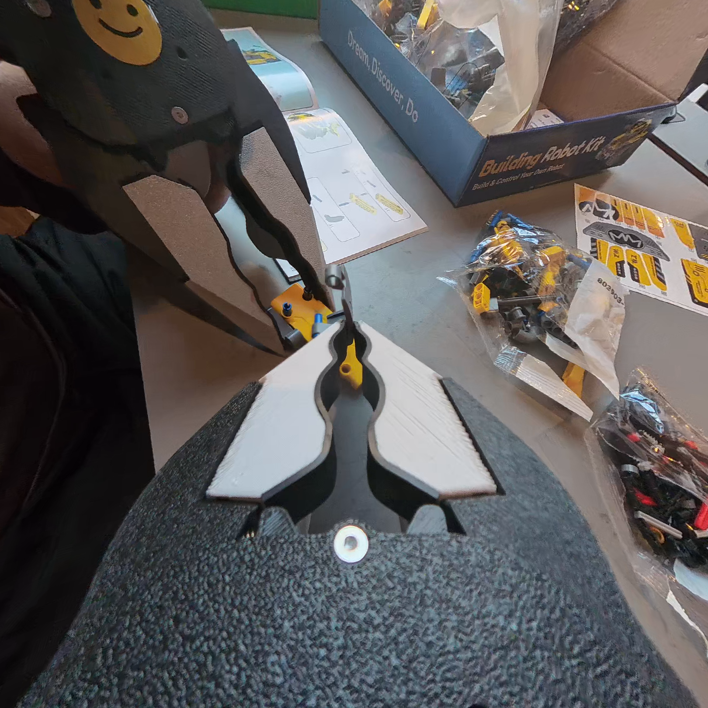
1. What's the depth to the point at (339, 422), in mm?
The point at (339, 422) sits about 167 mm away.
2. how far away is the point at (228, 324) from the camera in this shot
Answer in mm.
About 185 mm.
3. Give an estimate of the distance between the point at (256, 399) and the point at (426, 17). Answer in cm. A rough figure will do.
roughly 42 cm
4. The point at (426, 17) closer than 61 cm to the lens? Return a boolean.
true
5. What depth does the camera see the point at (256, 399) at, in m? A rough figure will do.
Somewhere near 0.09 m.
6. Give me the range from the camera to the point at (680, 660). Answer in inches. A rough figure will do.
Depth: 5 in.
